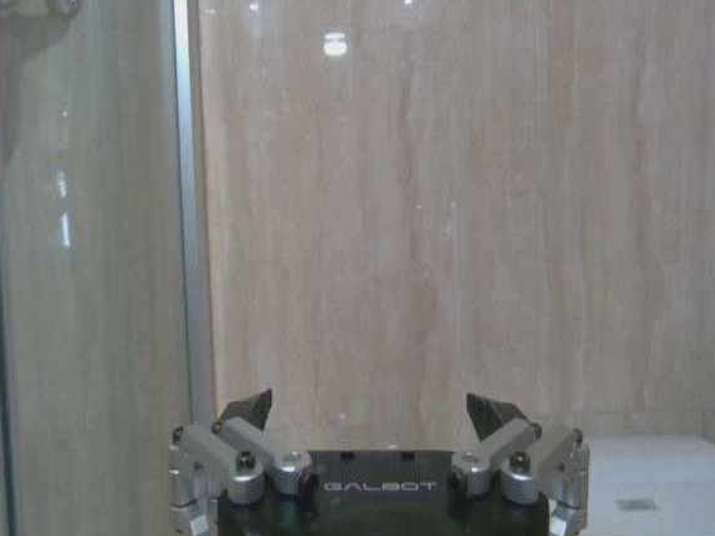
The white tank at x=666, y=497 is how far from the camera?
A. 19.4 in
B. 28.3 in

A

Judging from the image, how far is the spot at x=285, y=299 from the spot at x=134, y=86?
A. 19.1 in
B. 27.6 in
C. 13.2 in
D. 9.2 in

C

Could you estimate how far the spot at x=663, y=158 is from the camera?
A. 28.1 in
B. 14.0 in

A

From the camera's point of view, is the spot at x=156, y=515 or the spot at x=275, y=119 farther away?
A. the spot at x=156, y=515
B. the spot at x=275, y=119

B

